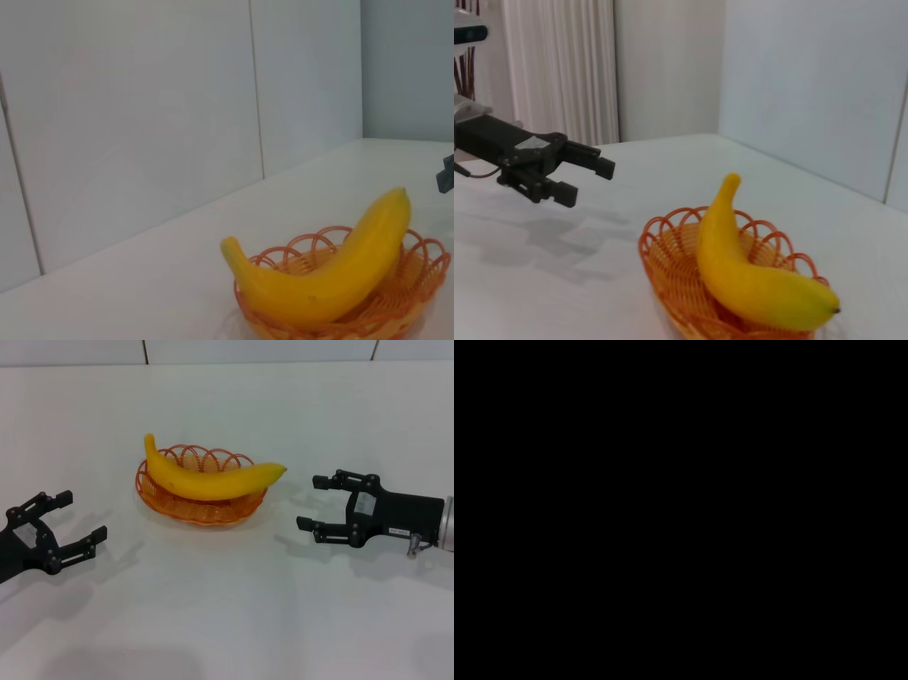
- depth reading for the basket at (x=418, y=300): 0.31 metres
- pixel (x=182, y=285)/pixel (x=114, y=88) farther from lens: pixel (x=114, y=88)
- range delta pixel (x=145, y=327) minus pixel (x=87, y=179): -0.15 metres
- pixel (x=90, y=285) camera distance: 0.46 metres
